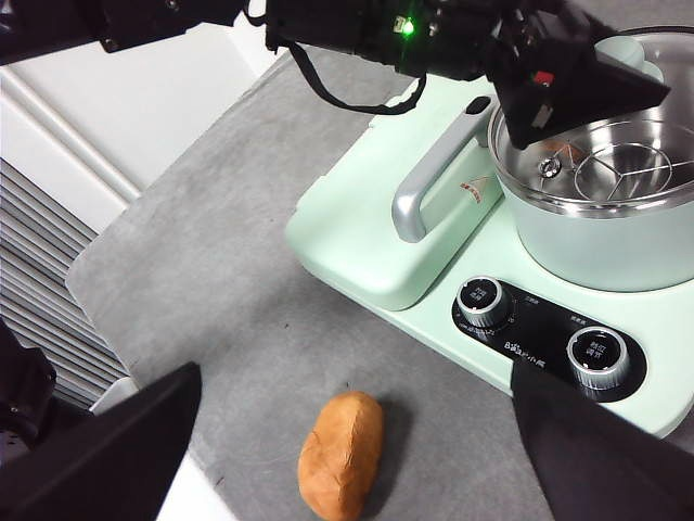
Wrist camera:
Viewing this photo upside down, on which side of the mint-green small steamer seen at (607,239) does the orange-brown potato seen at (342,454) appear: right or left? Right
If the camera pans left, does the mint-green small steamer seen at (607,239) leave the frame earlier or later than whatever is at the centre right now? Earlier
